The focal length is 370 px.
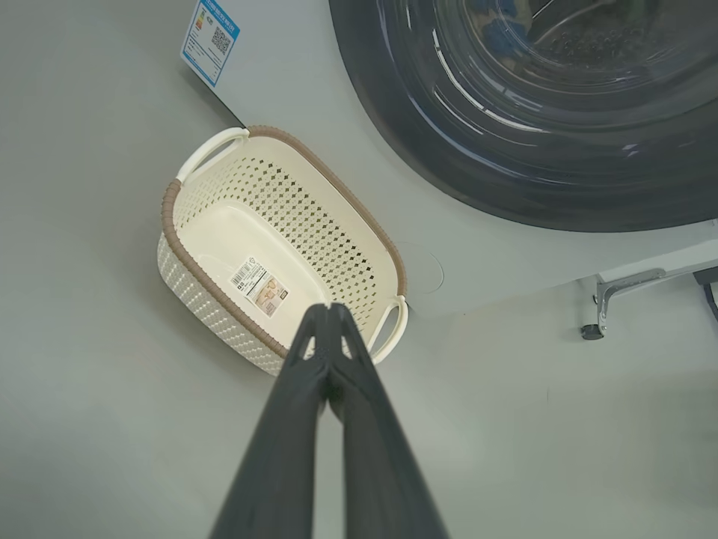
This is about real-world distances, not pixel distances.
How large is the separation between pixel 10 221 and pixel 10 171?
0.06 meters

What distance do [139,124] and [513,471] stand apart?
897mm

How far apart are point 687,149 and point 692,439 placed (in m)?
1.81

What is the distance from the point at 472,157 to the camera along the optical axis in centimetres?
39.7

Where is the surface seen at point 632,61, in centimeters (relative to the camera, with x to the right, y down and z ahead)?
(25.3, -19.2, 34.1)

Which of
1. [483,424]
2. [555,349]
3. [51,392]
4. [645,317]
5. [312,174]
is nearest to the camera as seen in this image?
[51,392]

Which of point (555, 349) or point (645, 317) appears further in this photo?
point (645, 317)

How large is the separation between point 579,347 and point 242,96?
1.14m

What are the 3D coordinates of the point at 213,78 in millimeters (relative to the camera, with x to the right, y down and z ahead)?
(-215, -285, 518)

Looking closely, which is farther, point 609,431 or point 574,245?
point 609,431

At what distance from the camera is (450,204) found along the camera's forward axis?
0.49m

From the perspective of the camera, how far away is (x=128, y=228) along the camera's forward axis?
1.405ft

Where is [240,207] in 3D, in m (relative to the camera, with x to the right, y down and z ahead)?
(-0.173, -0.090, 0.523)

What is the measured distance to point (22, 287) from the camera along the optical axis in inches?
13.54

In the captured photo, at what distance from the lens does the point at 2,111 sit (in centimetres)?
37.7

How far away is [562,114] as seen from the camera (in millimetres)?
382

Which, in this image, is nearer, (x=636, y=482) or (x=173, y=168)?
(x=173, y=168)

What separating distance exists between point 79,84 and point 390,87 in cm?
41.3

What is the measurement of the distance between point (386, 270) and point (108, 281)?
13.47 inches

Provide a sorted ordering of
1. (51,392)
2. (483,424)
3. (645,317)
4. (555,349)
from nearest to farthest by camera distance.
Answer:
(51,392), (483,424), (555,349), (645,317)

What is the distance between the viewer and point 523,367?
893mm

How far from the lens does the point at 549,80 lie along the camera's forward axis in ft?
1.23

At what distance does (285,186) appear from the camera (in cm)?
49.7
